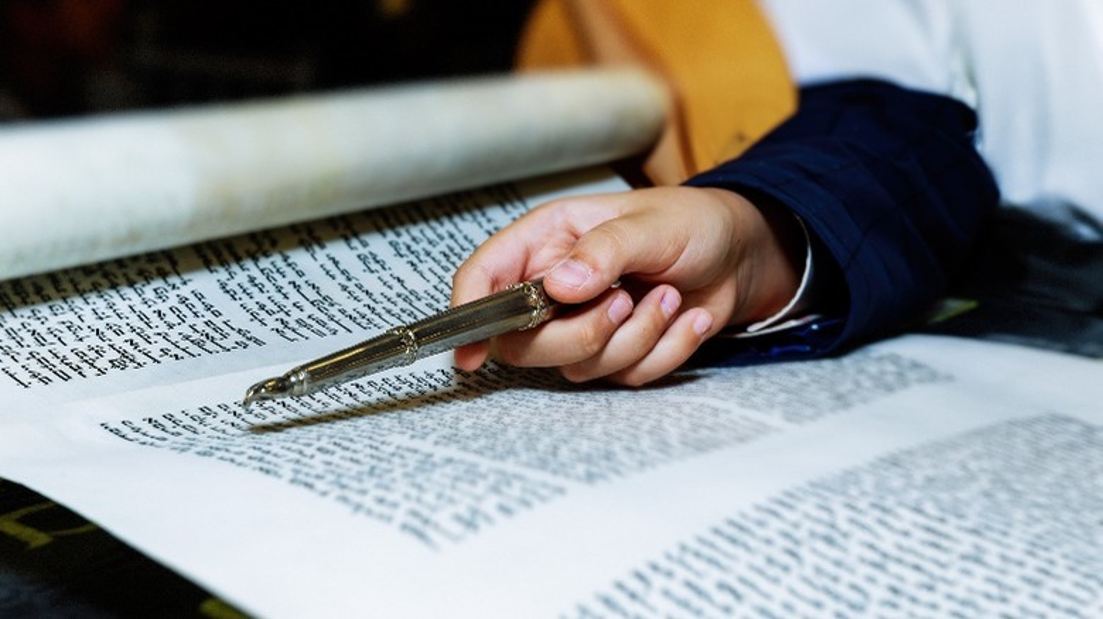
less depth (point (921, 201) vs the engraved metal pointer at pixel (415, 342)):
the engraved metal pointer at pixel (415, 342)
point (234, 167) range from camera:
64.7 cm
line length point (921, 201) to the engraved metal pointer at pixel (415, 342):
26.1 cm
